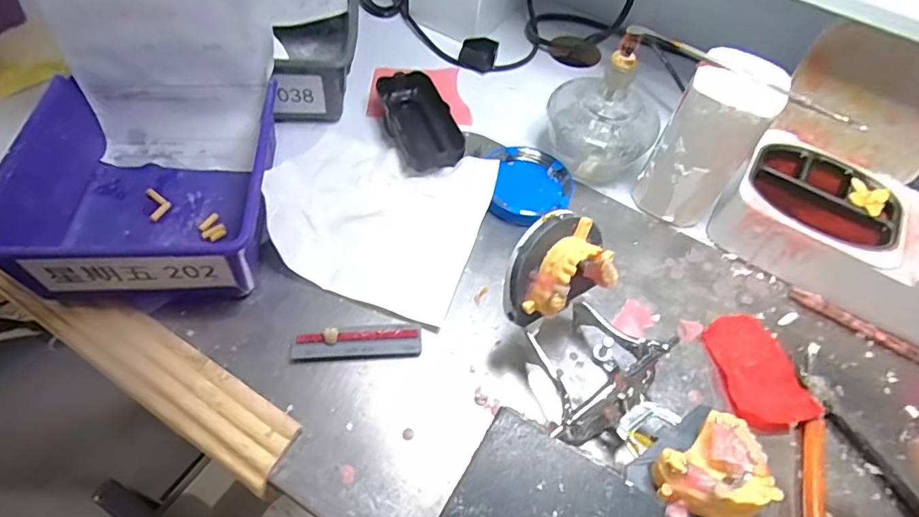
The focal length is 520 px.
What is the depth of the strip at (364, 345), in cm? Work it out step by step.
Opposite edges: (291, 345), (422, 340)
True size ≈ 8.6 cm
Size in pixels = √((422 − 291)² + (345 − 340)²) = 131 px
Distance from the camera = focal length × true size / size in pixels = 520 × 8.6 / 131 = 34.1 cm
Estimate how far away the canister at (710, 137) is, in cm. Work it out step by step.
Opposite edges: (757, 56), (669, 223)
True size ≈ 14.6 cm
Size in pixels = √((757 − 669)² + (223 − 56)²) = 189 px
Distance from the camera = focal length × true size / size in pixels = 520 × 14.6 / 189 = 40.2 cm
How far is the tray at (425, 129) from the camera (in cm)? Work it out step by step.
Opposite edges: (395, 73), (445, 168)
True size ≈ 9.7 cm
Size in pixels = √((445 − 395)² + (168 − 73)²) = 107 px
Distance from the camera = focal length × true size / size in pixels = 520 × 9.7 / 107 = 47.1 cm
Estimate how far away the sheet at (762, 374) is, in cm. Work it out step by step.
Opposite edges: (717, 317), (791, 428)
True size ≈ 9.3 cm
Size in pixels = √((791 − 717)² + (428 − 317)²) = 133 px
Distance from the camera = focal length × true size / size in pixels = 520 × 9.3 / 133 = 36.4 cm
